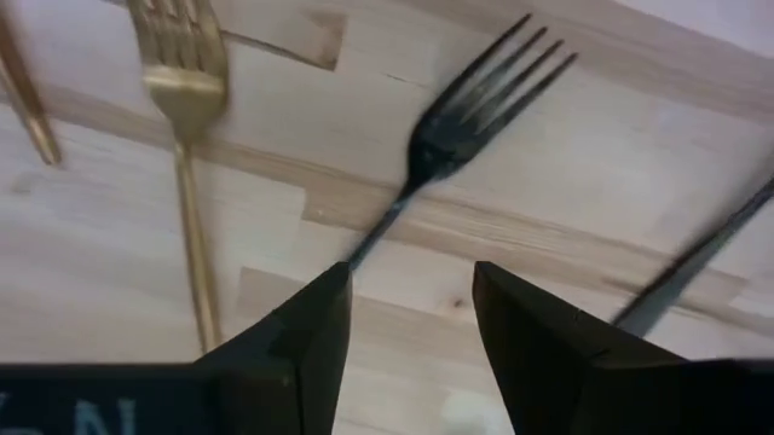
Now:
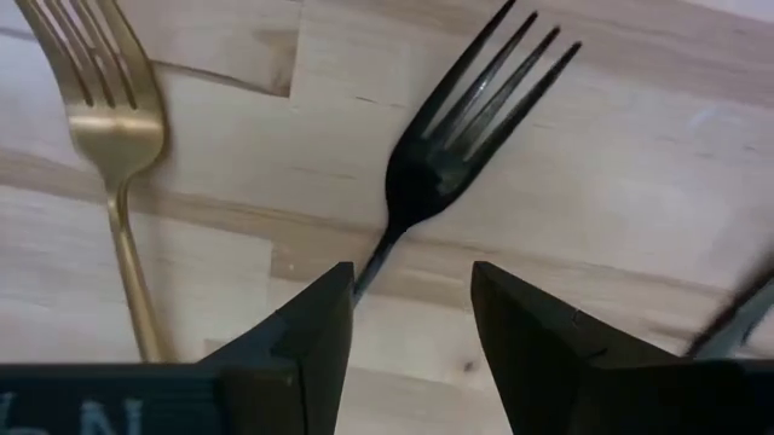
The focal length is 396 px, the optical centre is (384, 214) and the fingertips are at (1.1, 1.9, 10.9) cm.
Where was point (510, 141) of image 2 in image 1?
[514, 123]
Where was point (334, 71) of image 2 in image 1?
[374, 53]
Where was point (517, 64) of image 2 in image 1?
[526, 65]
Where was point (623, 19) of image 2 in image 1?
[615, 33]
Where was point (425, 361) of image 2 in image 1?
[421, 296]
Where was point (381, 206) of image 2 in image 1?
[401, 167]
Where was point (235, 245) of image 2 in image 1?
[275, 191]
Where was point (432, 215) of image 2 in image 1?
[442, 178]
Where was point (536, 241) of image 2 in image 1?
[523, 204]
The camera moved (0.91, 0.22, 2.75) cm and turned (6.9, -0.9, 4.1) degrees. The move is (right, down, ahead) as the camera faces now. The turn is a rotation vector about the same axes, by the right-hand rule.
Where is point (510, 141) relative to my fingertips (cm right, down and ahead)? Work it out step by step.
Same point in image 1: (514, 123)
Lens distortion: small, but the point shifts too little to triangulate reliably
Depth: about 11.2 cm
Right of the camera = (x - centre x) * depth / focal length = (510 - 384) * 11.2 / 396 = 3.6 cm
Down from the camera = (y - centre y) * depth / focal length = (141 - 214) * 11.2 / 396 = -2.1 cm
Offset = (right, down, depth) - fingertips = (3.6, -2.1, 11.2) - (1.1, 1.9, 10.9) = (2.5, -4.0, 0.3) cm
If I closed now, would that point be between the fingertips? no
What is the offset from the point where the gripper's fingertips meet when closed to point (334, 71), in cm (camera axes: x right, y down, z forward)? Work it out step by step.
Same point in image 1: (374, 53)
Lens distortion: small
With the camera's turn undone = (374, 53) rotated by (-6.9, 0.9, -4.1) degrees = (371, 107)
Parallax in x = 371 - 334 = 37 px
Pixels from centre = 371 - 384 = -13 px
Depth = (focal length * move right - pixels from centre * move ahead) / parallax = (396 * 0.91 - (-13) * 2.75) / 37 = (360.36 - (-35.75)) / 37 = 396.11 / 37 = 10.7 cm
Right of the camera = (x - centre x) * depth / focal length = (334 - 384) * 10.7 / 396 = -1.4 cm
Down from the camera = (y - centre y) * depth / focal length = (71 - 214) * 10.7 / 396 = -3.9 cm
Offset = (right, down, depth) - fingertips = (-1.4, -3.9, 10.7) - (1.1, 1.9, 10.9) = (-2.5, -5.8, -0.2) cm
If I closed now, would that point be between the fingertips? no
